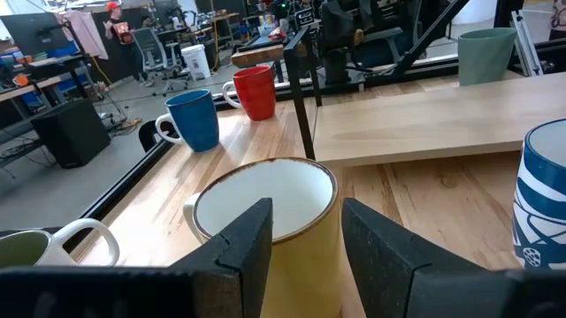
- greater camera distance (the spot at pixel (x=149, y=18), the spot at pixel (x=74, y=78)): the spot at pixel (x=149, y=18)
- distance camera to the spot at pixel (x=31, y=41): 3.499 m
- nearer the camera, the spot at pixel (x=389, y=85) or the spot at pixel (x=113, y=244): the spot at pixel (x=113, y=244)
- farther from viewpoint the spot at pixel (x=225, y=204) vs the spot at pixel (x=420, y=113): the spot at pixel (x=420, y=113)
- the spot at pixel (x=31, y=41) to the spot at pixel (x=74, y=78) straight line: 0.582 m
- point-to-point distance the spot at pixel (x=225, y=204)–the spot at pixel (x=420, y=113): 0.333 m
